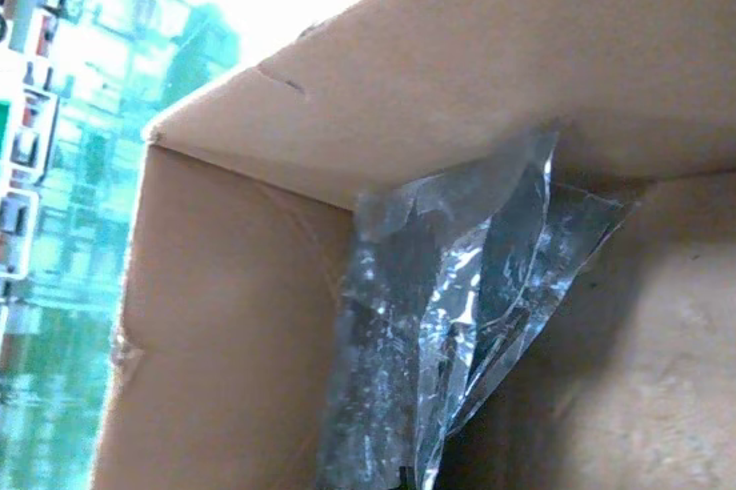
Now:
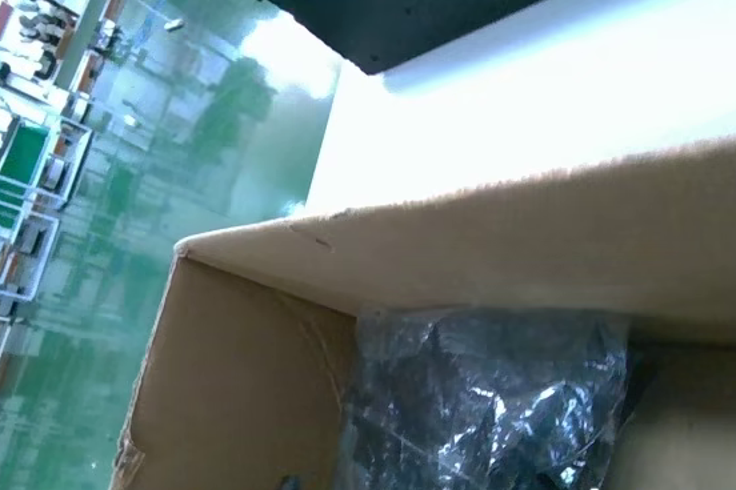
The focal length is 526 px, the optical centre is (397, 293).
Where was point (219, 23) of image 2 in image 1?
out of view
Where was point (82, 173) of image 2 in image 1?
[53, 144]
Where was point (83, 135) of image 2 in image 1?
[48, 102]
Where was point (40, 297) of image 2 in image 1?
[32, 275]
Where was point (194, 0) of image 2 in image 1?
out of view
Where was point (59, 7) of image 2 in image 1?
out of view
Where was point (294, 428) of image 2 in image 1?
[292, 323]
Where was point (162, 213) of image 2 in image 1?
hidden
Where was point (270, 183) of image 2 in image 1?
hidden
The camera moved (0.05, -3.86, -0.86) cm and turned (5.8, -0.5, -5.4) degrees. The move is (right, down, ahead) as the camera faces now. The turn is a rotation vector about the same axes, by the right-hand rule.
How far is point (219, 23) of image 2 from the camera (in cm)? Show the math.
Same point in image 1: out of view, so can't triangulate
Depth ≈ 373.8 cm
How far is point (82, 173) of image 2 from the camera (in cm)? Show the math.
Same point in image 1: (53, 144)
Lens distortion: small
Corrected for the turn = (53, 144) rotated by (-5.8, 0.5, 5.4) degrees = (81, 170)
Disparity in y = 170 - 173 = -3 px, too small to triangulate
Depth ≈ 561.6 cm
